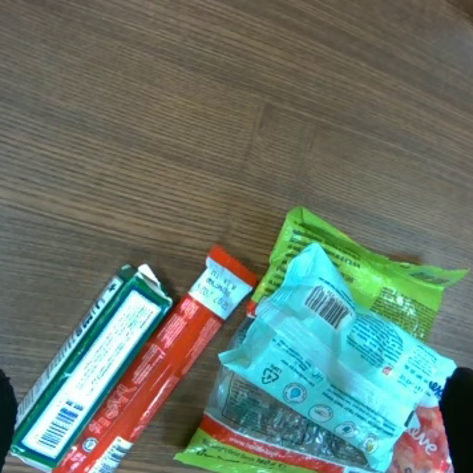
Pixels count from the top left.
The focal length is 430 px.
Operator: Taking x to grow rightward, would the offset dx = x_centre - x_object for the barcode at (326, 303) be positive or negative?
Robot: Negative.
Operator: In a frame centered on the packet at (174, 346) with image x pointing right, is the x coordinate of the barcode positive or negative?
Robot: Positive.
